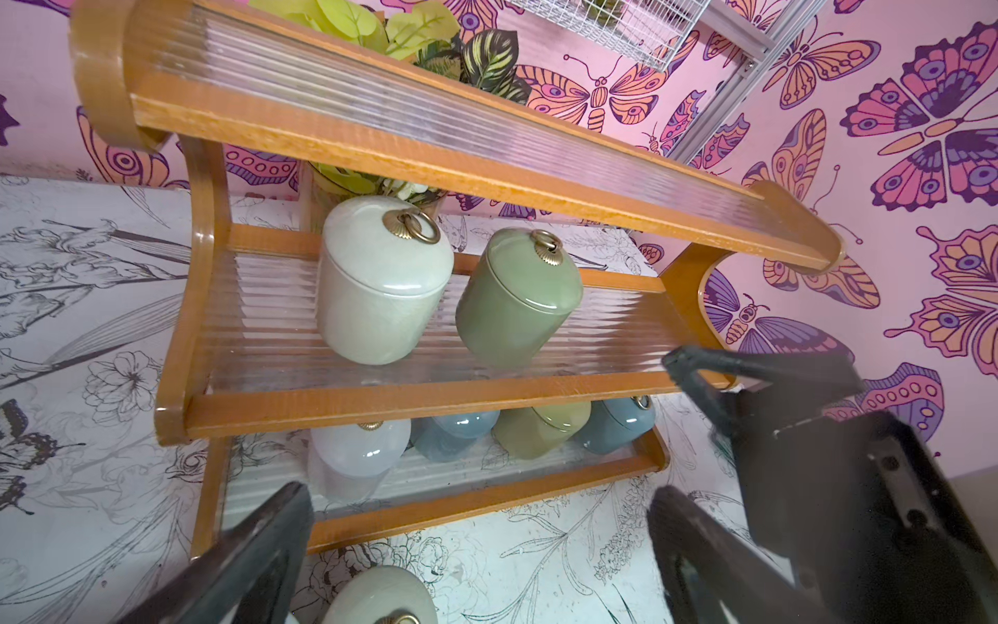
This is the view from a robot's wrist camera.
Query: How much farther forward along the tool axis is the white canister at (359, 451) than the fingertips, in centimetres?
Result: 11.9 cm.
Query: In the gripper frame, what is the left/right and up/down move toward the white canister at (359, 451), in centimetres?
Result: Left by 8.9 cm, down by 11.3 cm.
